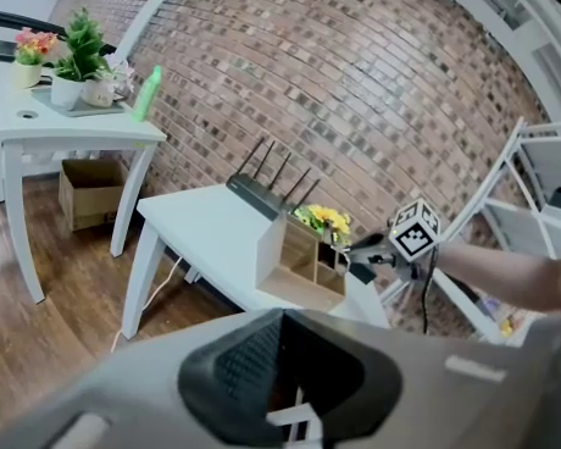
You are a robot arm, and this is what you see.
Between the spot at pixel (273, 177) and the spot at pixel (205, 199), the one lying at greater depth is the spot at pixel (273, 177).
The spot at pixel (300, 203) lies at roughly 75 centimeters from the camera.
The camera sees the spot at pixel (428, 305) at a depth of 86 centimeters.
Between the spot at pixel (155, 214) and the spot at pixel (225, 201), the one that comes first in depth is the spot at pixel (155, 214).
